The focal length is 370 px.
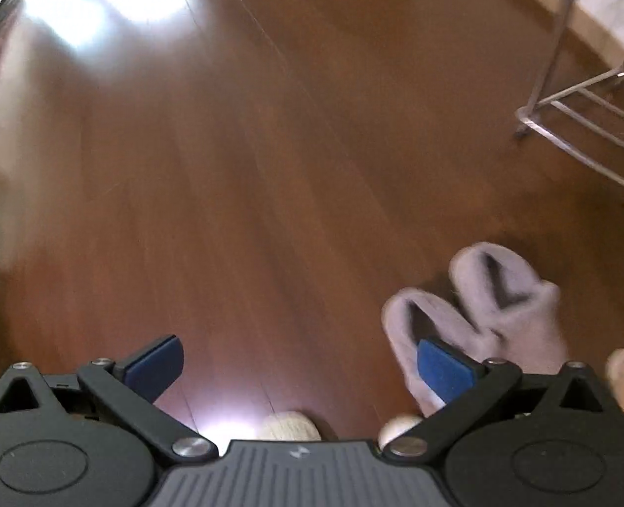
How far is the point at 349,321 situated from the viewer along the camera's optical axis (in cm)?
56.5

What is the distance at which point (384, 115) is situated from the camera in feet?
2.163

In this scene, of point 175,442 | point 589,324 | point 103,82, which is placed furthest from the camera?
point 103,82

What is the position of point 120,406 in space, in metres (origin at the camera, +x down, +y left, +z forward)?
(0.034, 0.042, 0.070)

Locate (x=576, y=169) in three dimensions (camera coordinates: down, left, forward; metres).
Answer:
(-0.158, -0.495, 0.553)

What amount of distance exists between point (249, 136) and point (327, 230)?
0.854 feet

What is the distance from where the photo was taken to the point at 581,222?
527 mm

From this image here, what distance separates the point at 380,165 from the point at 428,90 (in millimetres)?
204

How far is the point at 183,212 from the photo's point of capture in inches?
26.92

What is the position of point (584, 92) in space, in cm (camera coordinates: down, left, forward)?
(-33.6, -56.7, 56.2)

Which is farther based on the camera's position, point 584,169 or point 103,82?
point 103,82

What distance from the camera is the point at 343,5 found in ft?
2.578

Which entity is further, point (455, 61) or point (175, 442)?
point (455, 61)

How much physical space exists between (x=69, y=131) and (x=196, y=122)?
465 mm

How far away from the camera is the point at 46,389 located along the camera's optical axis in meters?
0.068

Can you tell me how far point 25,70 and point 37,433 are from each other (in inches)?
71.99

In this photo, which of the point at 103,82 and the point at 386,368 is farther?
the point at 103,82

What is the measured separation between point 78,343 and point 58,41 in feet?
4.388

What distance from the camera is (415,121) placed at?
643 millimetres

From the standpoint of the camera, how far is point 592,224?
1.709ft

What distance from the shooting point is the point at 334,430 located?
0.520 metres

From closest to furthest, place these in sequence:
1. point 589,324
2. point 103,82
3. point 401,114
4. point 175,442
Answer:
1. point 175,442
2. point 589,324
3. point 401,114
4. point 103,82

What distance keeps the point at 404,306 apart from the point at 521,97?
1.691ft
